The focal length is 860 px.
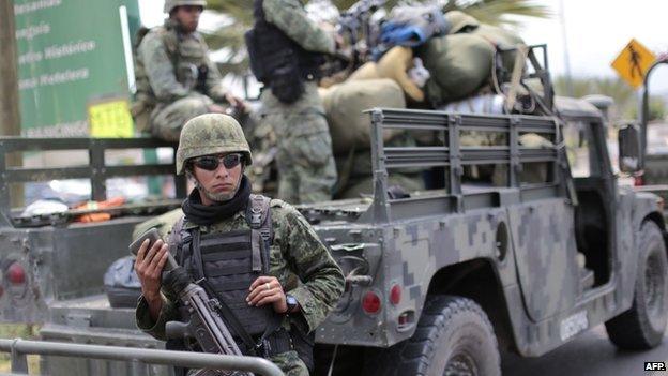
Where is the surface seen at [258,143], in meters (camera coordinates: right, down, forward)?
(-0.52, -0.31, 5.88)

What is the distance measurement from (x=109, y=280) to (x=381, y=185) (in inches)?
57.9

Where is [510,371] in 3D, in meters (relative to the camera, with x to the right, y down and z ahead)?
(1.26, 1.31, 6.12)

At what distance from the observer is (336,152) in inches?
228

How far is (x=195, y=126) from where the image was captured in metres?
2.73

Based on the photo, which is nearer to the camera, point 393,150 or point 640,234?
point 393,150

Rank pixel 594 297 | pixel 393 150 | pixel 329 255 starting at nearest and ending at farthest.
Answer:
pixel 329 255 → pixel 393 150 → pixel 594 297

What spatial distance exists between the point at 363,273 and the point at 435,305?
0.57 m

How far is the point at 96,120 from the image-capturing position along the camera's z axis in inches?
338

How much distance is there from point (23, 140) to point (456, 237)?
7.80 ft

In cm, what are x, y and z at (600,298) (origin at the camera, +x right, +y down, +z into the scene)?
(169, 70, 546)

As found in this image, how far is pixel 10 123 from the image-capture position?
6652 mm

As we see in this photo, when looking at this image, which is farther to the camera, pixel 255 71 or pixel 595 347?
pixel 595 347

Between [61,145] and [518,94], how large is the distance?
113 inches

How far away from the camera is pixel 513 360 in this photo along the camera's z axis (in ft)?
21.1

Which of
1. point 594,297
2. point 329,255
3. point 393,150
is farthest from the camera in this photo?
point 594,297

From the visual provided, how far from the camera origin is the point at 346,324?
353 centimetres

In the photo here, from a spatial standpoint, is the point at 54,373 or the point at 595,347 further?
the point at 595,347

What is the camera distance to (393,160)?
12.4ft

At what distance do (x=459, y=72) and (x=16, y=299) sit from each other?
3052 millimetres

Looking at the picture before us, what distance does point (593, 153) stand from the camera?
6.08m

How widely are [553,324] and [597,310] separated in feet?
2.52

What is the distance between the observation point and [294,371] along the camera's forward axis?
2.71 metres
